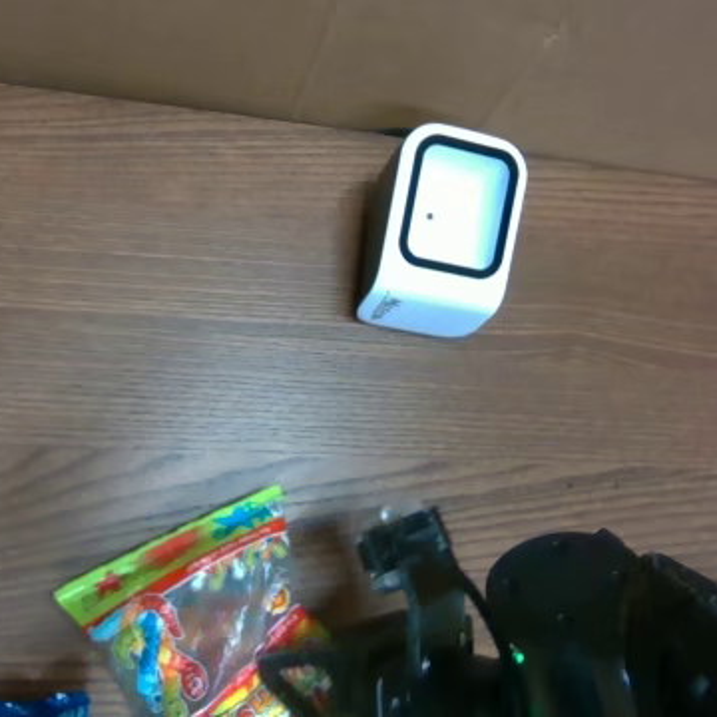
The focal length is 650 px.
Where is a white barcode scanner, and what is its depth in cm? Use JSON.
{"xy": [453, 180], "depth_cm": 41.6}
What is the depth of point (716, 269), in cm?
54.7
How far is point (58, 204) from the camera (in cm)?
44.1
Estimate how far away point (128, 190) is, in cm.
45.4
